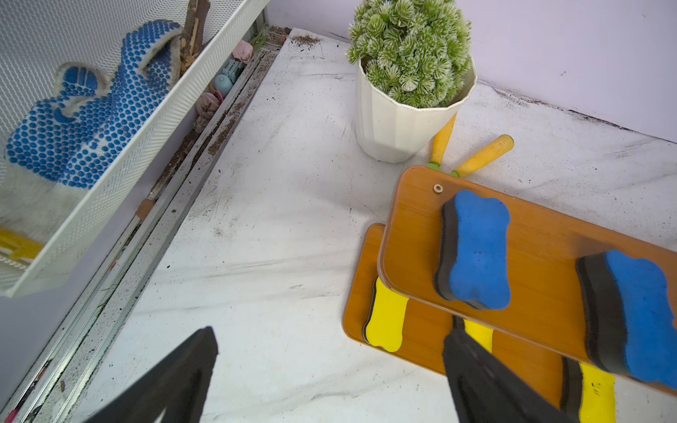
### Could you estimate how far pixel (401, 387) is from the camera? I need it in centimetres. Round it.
26

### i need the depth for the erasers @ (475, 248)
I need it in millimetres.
150

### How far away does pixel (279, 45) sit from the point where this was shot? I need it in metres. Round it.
0.47

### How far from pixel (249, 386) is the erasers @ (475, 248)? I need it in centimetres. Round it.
26

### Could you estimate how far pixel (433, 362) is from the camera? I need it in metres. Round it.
0.26

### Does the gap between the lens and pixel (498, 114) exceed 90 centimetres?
no

